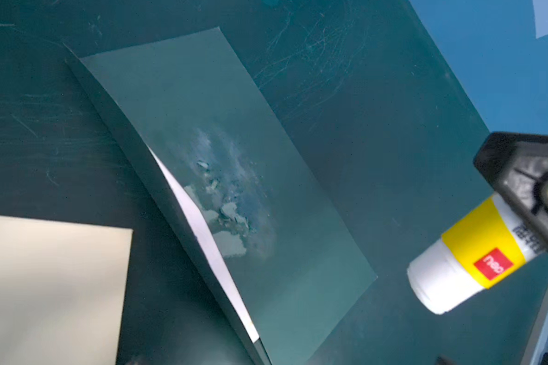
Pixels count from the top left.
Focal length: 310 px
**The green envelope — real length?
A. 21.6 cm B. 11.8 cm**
A.

